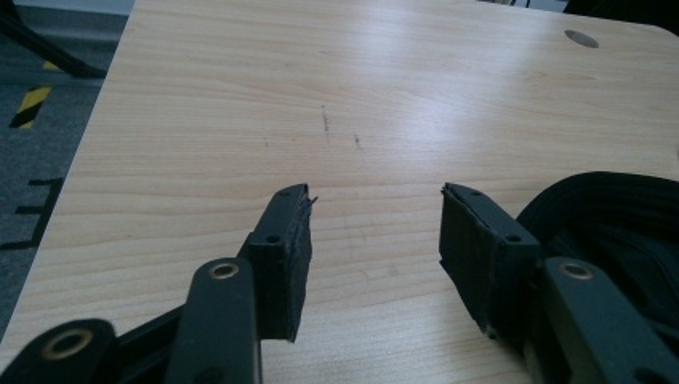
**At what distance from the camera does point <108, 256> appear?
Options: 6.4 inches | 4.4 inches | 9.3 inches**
6.4 inches

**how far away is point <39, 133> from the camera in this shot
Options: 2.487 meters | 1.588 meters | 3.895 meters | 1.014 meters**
1.014 meters

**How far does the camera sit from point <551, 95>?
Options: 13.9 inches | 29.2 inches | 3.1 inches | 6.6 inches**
13.9 inches

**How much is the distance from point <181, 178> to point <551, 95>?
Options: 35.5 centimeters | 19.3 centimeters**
35.5 centimeters

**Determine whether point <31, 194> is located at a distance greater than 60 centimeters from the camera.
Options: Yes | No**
Yes

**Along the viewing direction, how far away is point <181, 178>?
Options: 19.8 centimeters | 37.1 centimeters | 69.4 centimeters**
19.8 centimeters

